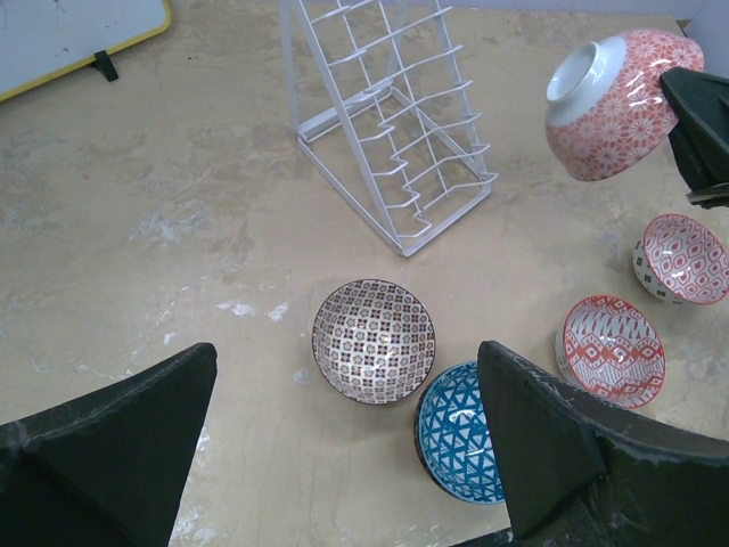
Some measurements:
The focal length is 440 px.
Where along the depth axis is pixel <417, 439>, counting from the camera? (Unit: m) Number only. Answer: 0.378
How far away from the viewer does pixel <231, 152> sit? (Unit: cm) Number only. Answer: 51.4
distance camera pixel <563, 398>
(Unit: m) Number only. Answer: 0.095
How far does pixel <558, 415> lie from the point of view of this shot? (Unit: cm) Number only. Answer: 8.8
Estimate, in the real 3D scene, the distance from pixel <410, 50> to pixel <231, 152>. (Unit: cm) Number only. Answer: 30.8
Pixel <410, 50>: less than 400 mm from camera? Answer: No.
